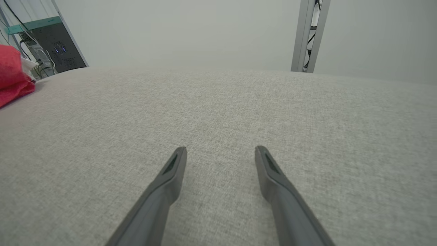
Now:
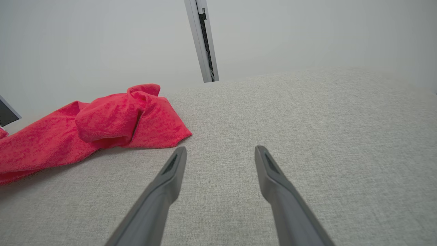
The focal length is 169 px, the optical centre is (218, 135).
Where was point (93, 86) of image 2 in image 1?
[155, 45]
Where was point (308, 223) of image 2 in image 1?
on the gripper
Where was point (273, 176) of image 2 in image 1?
on the gripper
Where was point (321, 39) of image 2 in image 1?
out of view
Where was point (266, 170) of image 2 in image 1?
on the gripper
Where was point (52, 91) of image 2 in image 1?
[114, 42]
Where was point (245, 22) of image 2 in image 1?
out of view
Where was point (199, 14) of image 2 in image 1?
out of view
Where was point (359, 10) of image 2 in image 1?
out of view
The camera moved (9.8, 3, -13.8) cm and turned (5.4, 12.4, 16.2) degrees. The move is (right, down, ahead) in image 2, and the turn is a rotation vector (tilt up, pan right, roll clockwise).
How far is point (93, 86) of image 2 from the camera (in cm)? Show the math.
Same point in image 1: (155, 45)
Lens distortion: small
Corrected for the turn = (155, 45) rotated by (-5.4, -12.4, -16.2) degrees = (90, 82)
Disparity in y = 82 − 86 = -4 px, too small to triangulate
Depth by eye ≈ 71.0 cm
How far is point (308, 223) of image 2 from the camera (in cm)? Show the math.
Same point in image 1: it moves with the camera, so can't triangulate
Depth by eye ≈ 5.8 cm
